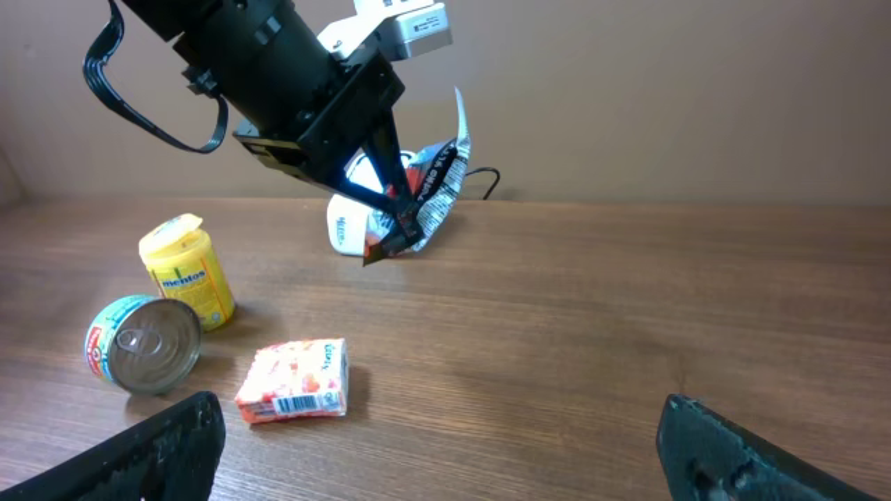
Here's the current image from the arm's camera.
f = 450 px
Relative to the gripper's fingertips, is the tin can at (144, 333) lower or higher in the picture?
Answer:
Higher.
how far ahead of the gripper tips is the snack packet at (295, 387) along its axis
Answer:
16.9 centimetres.
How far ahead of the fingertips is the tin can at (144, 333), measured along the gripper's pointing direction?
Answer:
20.7 centimetres.
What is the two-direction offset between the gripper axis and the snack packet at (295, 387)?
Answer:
Left 10.1 centimetres / down 14.3 centimetres.
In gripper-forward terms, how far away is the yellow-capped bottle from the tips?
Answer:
27.0 centimetres.
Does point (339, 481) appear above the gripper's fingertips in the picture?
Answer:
No.
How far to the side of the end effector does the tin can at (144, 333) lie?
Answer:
Left 22.5 centimetres.
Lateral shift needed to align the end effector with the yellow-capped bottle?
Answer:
Left 22.5 centimetres.
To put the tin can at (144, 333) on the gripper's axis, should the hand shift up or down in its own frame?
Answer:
Down.
